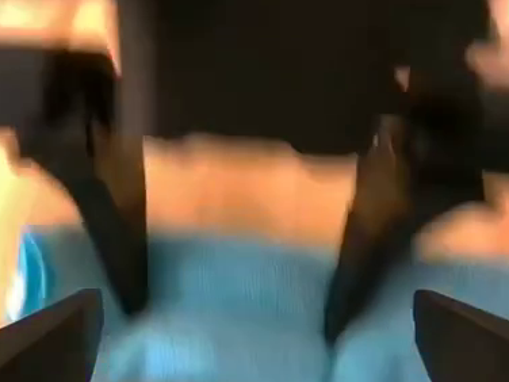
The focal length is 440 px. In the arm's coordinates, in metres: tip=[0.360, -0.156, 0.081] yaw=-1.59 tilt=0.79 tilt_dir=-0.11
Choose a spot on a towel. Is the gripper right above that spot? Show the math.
Towel: pixel (297, 321)
Spot straight below the gripper: (229, 356)
Error right in the picture ≈ 0.029 m
Error up in the picture ≈ 0.015 m
Picture right, in the arm's axes = (cos(yaw), sin(yaw)) = (cos(-1.59), sin(-1.59)) = (-0.019, -1.000)
Picture up, in the arm's axes = (-sin(yaw), cos(yaw)) = (1.000, -0.019)
Move = error right × picture right + error up × picture up = 0.029 × (-0.019, -1.000) + 0.015 × (1.000, -0.019) = (0.014, -0.029) m
Target = tip + move = (0.360, -0.156) + (0.014, -0.029) = (0.374, -0.185) m
Length of the move = √(0.014² + (-0.029)²) = 0.032 m
Lined up (within 0.02 m)? 0.032 ≥ 0.02, so no
